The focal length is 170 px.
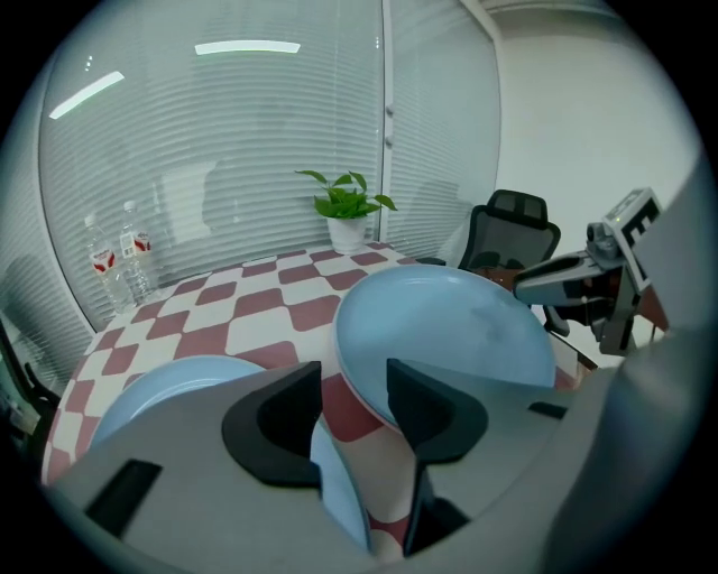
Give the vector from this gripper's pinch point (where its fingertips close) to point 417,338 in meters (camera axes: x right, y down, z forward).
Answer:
(0.053, 0.003, 0.052)

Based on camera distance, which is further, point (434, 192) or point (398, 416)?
point (434, 192)

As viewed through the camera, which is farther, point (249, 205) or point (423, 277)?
point (249, 205)

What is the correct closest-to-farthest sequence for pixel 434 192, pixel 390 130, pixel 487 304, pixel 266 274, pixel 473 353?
pixel 473 353, pixel 487 304, pixel 266 274, pixel 390 130, pixel 434 192

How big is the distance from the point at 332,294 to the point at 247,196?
33.8 cm

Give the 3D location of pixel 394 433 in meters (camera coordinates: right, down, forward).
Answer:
(0.030, 0.122, 0.109)

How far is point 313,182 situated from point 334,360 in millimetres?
453

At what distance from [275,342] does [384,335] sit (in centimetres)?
13.2

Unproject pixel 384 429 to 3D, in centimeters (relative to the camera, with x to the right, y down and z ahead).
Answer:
(2.2, 12.0, 11.1)

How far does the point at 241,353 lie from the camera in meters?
0.169

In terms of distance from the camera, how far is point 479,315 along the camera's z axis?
6.85 inches

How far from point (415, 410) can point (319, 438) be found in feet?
0.240

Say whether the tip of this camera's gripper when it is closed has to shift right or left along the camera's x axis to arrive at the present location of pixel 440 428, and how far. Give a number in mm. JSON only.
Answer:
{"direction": "right", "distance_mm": 25}

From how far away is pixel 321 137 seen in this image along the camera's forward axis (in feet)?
1.211

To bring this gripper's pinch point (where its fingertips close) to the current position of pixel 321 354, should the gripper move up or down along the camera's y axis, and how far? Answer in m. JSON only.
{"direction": "down", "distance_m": 0.027}

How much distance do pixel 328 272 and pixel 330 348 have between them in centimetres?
19.0

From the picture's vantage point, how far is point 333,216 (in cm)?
37.8

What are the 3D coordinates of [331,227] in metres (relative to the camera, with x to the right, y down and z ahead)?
(-0.064, -0.139, 0.401)

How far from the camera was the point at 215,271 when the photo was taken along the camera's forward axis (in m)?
0.357

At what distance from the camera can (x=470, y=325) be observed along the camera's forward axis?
169 mm

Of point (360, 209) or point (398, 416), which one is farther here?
point (360, 209)

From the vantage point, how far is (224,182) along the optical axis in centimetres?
30.5

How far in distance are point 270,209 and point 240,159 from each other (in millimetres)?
147

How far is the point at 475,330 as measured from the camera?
163 mm

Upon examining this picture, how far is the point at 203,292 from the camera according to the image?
0.278 m

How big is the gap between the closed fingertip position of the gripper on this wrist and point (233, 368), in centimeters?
12.3

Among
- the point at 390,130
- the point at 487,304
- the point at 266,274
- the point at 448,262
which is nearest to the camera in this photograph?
the point at 487,304
